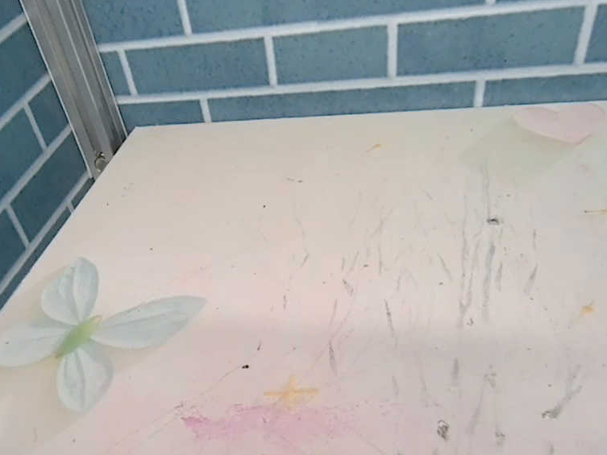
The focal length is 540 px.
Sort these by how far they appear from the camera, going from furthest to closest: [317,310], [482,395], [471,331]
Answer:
[317,310], [471,331], [482,395]

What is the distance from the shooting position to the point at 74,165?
0.47m

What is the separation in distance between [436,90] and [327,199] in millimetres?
148

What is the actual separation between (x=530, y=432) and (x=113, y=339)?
19.9cm

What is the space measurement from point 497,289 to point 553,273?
2.8 cm

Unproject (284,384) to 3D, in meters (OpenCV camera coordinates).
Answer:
(-0.010, 0.068, 0.236)

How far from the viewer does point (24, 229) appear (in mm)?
412

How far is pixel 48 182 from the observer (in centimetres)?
43.8

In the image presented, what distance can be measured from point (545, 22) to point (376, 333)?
25.6cm

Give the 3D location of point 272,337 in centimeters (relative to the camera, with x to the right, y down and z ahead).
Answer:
(-1.6, 5.2, 25.9)

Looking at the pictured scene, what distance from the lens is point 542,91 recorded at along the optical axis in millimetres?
424

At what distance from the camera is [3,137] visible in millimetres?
399

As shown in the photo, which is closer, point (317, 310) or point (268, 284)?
point (317, 310)

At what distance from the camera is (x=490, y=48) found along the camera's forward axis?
0.42 m

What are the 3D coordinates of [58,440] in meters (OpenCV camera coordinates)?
(-0.111, 0.090, 0.224)

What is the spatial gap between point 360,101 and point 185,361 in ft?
0.89

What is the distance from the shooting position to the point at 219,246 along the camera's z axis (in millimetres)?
321

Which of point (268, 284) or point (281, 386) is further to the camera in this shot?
point (268, 284)

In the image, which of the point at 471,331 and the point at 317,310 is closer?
the point at 471,331

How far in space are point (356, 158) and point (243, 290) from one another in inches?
5.15

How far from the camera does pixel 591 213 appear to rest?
12.00 inches

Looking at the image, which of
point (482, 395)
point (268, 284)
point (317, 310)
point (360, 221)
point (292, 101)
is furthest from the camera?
point (292, 101)

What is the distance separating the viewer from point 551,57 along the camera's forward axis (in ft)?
1.35
